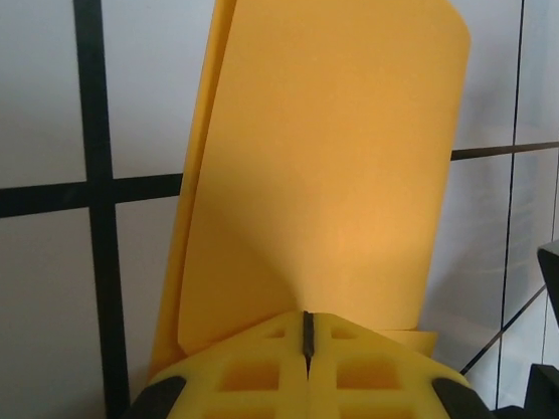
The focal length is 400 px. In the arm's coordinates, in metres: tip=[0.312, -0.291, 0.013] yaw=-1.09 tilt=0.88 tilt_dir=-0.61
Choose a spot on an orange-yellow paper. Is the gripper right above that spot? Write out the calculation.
Orange-yellow paper: at (310, 211)
Spot straight below the gripper: (294, 326)
Gap right in the image ≈ 0.005 m
Gap up in the image ≈ 0.028 m
Image right, in the arm's axes = (cos(yaw), sin(yaw)) = (cos(-1.09), sin(-1.09)) = (0.462, -0.887)
Image up, in the arm's axes = (-sin(yaw), cos(yaw)) = (0.887, 0.462)
Move = gap right · image right + gap up · image up = 0.005 · (0.462, -0.887) + 0.028 · (0.887, 0.462) = (0.027, 0.009) m
Target = tip + move = (0.312, -0.291) + (0.027, 0.009) = (0.339, -0.282) m
Distance to move = √(0.027² + 0.009²) = 0.028 m
Lined up (within 0.02 m)? 0.028 ≥ 0.02, so no
